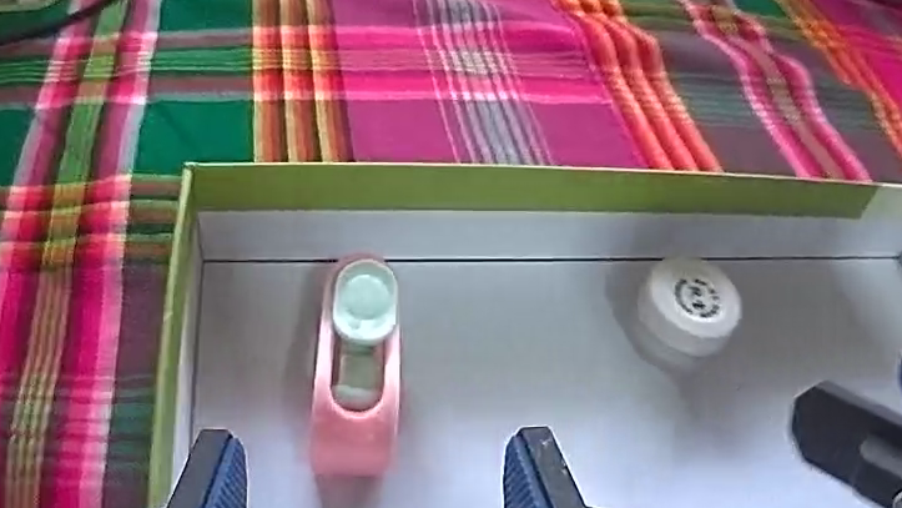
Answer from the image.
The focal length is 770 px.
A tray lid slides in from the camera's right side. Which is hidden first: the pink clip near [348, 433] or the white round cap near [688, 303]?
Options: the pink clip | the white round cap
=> the white round cap
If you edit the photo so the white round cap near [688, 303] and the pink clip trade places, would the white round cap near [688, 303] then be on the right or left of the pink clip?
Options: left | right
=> left
